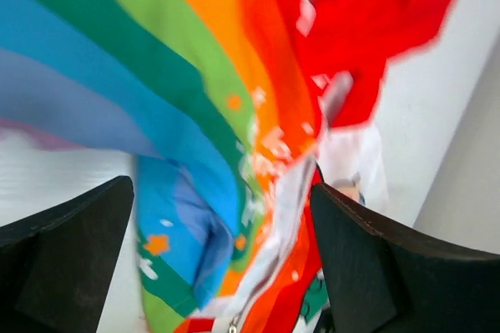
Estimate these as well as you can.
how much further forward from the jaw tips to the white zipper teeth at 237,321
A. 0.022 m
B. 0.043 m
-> A
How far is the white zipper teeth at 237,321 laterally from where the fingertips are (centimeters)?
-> 1.2 cm right.
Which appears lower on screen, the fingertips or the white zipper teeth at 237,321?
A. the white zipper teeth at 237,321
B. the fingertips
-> A
